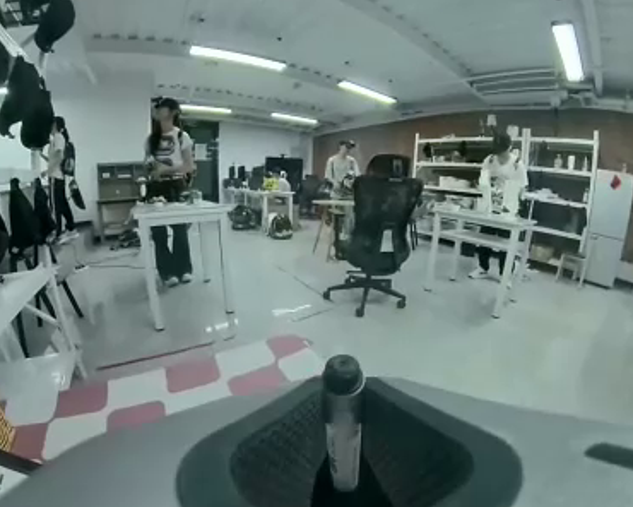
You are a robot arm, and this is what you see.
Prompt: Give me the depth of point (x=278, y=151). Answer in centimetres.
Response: 600 cm

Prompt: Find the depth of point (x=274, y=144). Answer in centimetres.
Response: 594 cm

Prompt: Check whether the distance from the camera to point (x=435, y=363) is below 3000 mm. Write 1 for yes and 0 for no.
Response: 1

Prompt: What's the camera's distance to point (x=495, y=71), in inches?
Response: 111 in

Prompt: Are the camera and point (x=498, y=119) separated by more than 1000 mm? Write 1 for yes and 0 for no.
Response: 1

